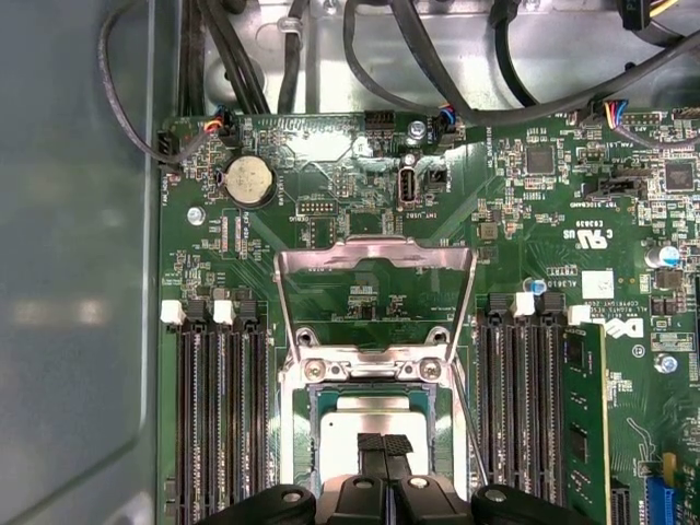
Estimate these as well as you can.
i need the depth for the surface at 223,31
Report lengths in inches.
8 inches
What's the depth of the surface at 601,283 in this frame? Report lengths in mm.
179 millimetres
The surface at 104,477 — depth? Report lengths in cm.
15 centimetres
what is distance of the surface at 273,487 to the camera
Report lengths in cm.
10 centimetres
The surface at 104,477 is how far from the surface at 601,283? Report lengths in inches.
8 inches
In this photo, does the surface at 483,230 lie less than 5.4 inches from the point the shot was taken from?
no
